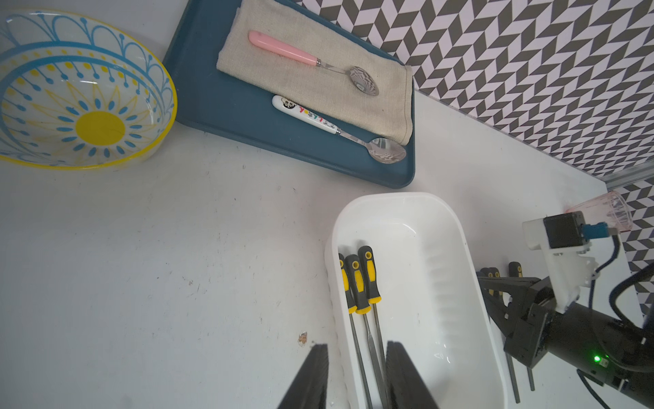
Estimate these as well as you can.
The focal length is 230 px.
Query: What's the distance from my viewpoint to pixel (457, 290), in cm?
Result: 28.3 cm
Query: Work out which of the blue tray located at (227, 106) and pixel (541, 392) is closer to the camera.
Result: The blue tray located at (227, 106)
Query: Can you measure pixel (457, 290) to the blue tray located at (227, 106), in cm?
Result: 35.2 cm
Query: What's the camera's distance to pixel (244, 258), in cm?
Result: 24.2 cm
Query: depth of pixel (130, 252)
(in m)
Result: 0.207 m
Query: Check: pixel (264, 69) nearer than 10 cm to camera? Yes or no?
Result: No
